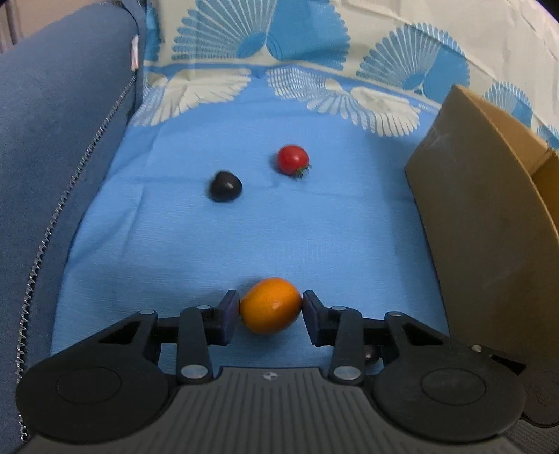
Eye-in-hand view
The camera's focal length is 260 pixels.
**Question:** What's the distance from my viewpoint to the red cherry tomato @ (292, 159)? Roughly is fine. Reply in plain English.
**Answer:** Around 25 centimetres.

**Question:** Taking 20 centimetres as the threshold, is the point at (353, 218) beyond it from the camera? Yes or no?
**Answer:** Yes

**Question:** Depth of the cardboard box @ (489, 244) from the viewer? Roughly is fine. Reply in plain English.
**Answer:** 16 centimetres.

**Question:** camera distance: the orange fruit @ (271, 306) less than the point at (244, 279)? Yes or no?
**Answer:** Yes

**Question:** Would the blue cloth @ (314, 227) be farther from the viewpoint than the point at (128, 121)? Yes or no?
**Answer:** No

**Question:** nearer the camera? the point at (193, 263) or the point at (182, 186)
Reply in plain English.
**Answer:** The point at (193, 263).

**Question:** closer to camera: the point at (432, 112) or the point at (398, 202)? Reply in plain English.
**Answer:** The point at (398, 202) sits closer.

